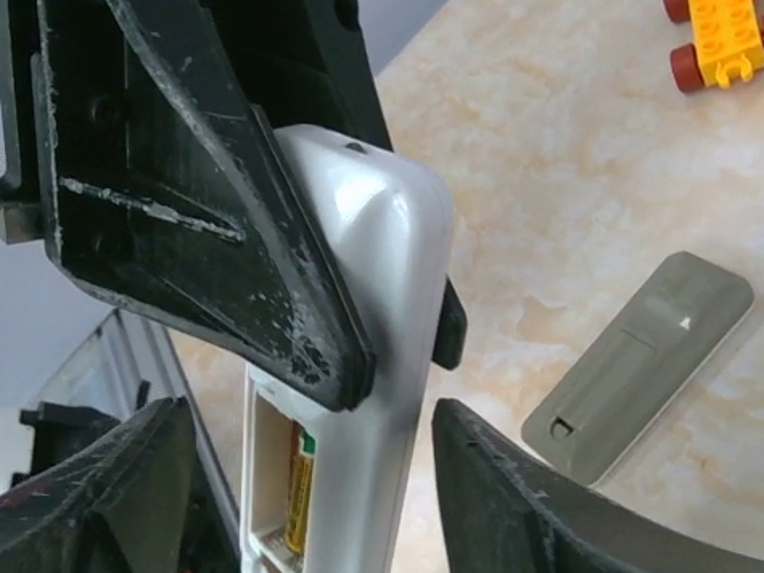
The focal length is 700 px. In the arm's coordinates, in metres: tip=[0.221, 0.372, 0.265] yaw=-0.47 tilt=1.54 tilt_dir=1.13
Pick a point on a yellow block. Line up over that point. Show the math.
Yellow block: at (729, 47)
Going straight down, the gripper lands at: (306, 414)
Gap right in the picture ≈ 0.138 m
Gap up in the picture ≈ 0.284 m
Picture right, in the arm's axes = (cos(yaw), sin(yaw)) = (cos(-0.47), sin(-0.47)) = (0.892, -0.453)
Picture up, in the arm's axes = (-sin(yaw), cos(yaw)) = (0.453, 0.892)
Move = gap right * picture right + gap up * picture up = 0.138 * (0.892, -0.453) + 0.284 * (0.453, 0.892) = (0.252, 0.191) m
New position = tip + move = (0.221, 0.372) + (0.252, 0.191) = (0.473, 0.563) m
Distance to move = sqrt(0.252^2 + 0.191^2) = 0.316 m
Already lined up (within 0.02 m)? 0.316 >= 0.02, so no
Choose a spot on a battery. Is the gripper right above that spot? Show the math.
Battery: at (303, 446)
Going straight down, the gripper lands at: (306, 414)
Gap right in the picture ≈ -0.006 m
Gap up in the picture ≈ -0.003 m
Picture right, in the arm's axes = (cos(yaw), sin(yaw)) = (cos(-0.47), sin(-0.47)) = (0.892, -0.453)
Picture up, in the arm's axes = (-sin(yaw), cos(yaw)) = (0.453, 0.892)
Move = gap right * picture right + gap up * picture up = -0.006 * (0.892, -0.453) + (-0.003) * (0.453, 0.892) = (-0.007, 0.000) m
New position = tip + move = (0.221, 0.372) + (-0.007, 0.000) = (0.214, 0.372) m
Distance to move = sqrt((-0.007)^2 + 0.000^2) = 0.007 m
Lined up (within 0.02 m)? 0.007 < 0.02, so yes
